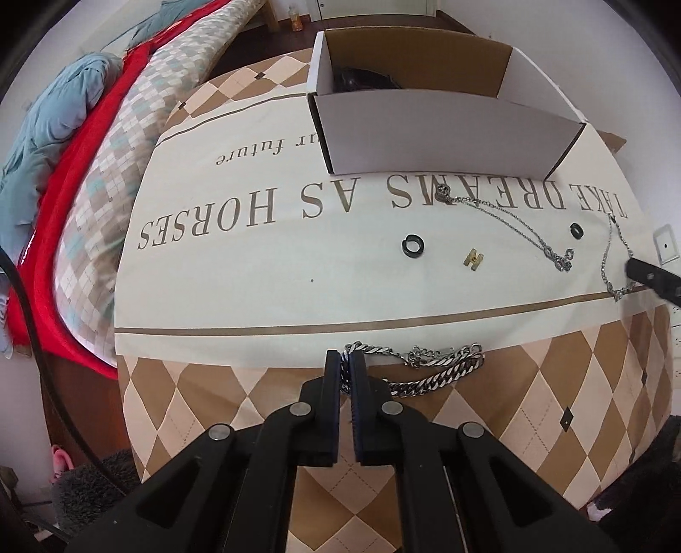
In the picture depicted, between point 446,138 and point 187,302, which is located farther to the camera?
point 187,302

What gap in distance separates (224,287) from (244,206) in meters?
0.062

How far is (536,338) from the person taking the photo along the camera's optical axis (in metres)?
0.130

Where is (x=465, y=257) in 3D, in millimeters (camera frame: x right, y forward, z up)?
(77, 149, 19)

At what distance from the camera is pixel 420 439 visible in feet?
0.198

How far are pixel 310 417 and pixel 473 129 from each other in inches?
6.61

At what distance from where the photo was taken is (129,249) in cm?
18.7

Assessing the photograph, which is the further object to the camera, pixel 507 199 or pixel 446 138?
pixel 507 199

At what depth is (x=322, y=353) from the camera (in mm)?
145

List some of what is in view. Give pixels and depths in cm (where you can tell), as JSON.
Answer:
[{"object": "red blanket", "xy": [85, 141]}, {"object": "heavy silver curb chain", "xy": [445, 376]}, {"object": "black ring", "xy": [412, 246]}, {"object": "open white box", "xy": [446, 123], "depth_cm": 12.0}, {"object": "thin pendant necklace", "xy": [510, 221]}, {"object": "crystal chain", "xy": [610, 264]}]

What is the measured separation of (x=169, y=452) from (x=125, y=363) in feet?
0.277

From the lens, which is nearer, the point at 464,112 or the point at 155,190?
the point at 464,112

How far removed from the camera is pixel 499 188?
158 millimetres

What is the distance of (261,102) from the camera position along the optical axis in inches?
8.38

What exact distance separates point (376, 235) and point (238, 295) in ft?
0.316

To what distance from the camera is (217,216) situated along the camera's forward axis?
17.9 cm

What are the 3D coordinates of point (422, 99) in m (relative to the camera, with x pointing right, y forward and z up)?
(0.042, 0.105, 0.098)

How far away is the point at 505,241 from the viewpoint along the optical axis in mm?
148
